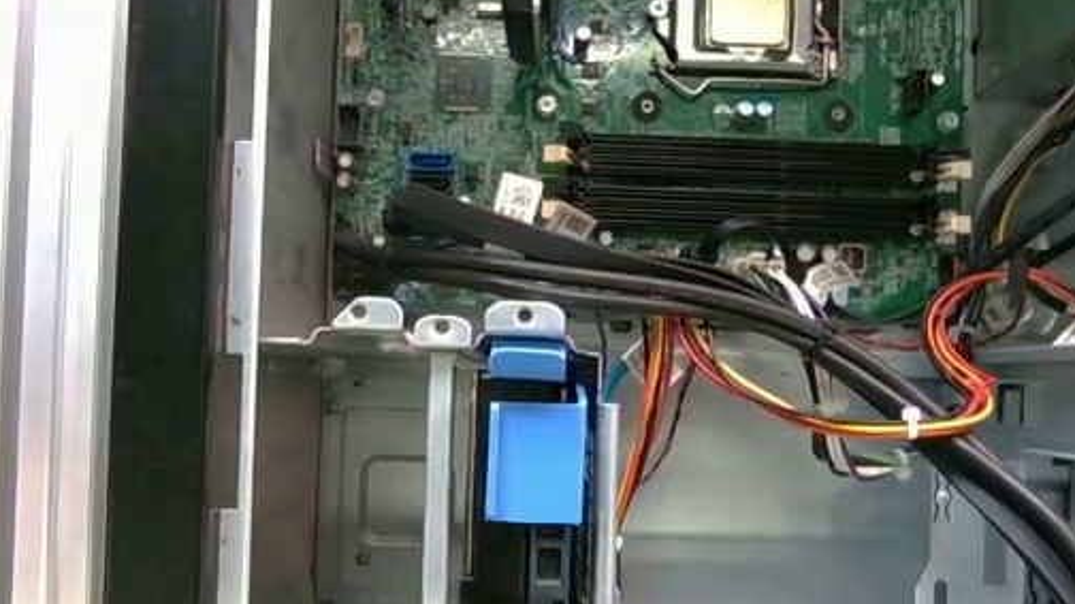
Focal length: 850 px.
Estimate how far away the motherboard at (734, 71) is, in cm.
33.3
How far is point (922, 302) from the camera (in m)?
0.314
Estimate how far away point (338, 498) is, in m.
0.333
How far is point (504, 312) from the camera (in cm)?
18.2
